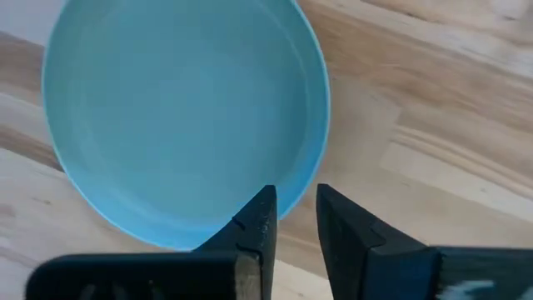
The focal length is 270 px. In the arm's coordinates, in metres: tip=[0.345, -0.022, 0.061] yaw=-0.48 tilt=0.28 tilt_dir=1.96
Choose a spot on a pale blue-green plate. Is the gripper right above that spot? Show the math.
Pale blue-green plate: at (186, 90)
Where the gripper would land: (309, 165)
Gap right in the picture ≈ -0.085 m
Gap up in the picture ≈ 0.045 m
Picture right, in the arm's axes = (cos(yaw), sin(yaw)) = (cos(-0.48), sin(-0.48)) = (0.887, -0.462)
Picture up, in the arm's axes = (-sin(yaw), cos(yaw)) = (0.462, 0.887)
Move = gap right × picture right + gap up × picture up = -0.085 × (0.887, -0.462) + 0.045 × (0.462, 0.887) = (-0.055, 0.079) m
Target = tip + move = (0.345, -0.022) + (-0.055, 0.079) = (0.290, 0.057) m
Length of the move = √((-0.055)² + 0.079²) = 0.096 m
Lined up (within 0.02 m)? 0.096 ≥ 0.02, so no
